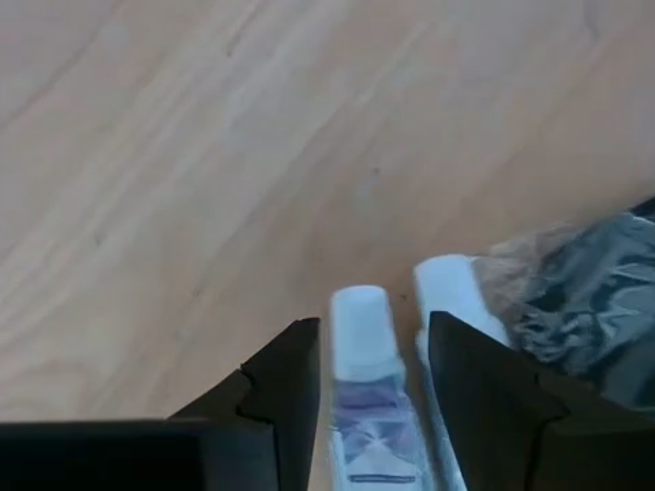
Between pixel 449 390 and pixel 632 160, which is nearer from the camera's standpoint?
pixel 449 390

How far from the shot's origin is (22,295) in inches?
5.09

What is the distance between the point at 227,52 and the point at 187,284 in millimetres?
67

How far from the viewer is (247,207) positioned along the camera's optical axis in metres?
0.128

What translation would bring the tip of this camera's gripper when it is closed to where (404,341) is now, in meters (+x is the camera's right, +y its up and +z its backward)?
(0.012, -0.009, -0.024)

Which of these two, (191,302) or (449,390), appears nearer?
(449,390)

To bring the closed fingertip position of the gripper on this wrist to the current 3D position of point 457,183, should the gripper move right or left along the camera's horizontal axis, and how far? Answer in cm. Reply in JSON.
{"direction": "right", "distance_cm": 2.7}

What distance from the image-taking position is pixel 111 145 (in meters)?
0.125

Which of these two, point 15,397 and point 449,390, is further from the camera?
point 15,397

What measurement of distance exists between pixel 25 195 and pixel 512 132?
141 mm

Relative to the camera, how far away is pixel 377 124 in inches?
4.98

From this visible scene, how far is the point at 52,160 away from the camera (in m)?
0.125

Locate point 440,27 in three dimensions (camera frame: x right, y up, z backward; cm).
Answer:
(3.2, 6.1, -12.4)

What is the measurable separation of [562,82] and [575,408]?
10.2 cm

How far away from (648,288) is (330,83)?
0.102 metres

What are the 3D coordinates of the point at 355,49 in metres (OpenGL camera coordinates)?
(0.008, 0.055, -0.124)

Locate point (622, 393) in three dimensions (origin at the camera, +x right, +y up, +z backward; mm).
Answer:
(77, -39, -113)

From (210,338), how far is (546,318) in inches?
3.79

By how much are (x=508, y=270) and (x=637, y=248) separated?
0.033 m

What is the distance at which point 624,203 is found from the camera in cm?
13.0

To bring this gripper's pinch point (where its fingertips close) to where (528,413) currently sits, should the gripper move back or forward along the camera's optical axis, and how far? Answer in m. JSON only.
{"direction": "back", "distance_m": 0.049}

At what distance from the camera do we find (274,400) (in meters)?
0.064

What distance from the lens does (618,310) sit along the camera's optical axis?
0.116 metres

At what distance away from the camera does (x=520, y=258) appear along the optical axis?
0.130 meters

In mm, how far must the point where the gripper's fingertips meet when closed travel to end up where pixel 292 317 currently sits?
31
